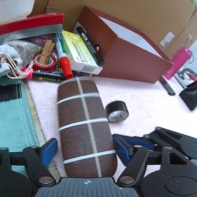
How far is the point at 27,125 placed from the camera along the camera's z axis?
16.5 centimetres

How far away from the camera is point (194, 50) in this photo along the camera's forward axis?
1.043 meters

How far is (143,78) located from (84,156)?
351mm

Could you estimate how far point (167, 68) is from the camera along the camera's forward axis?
0.427 metres

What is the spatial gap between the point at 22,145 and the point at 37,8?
323 millimetres

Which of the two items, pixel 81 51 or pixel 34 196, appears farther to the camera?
pixel 81 51

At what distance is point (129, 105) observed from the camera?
0.308 m

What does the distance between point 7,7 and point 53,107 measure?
0.646 ft

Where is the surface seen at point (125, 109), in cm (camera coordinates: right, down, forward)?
(4.5, 1.8, 22.3)

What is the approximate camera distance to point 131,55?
29.5cm

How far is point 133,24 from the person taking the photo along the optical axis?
45.8cm

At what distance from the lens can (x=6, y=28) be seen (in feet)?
0.614

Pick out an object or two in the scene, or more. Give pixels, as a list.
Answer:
- brown glasses case (86, 127)

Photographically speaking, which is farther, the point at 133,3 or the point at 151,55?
the point at 133,3

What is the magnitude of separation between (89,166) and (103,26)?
0.877 ft

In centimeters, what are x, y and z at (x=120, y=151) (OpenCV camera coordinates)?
(2.1, 4.8, 11.7)

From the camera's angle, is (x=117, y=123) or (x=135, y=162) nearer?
(x=135, y=162)

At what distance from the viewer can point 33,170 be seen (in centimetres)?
6.3
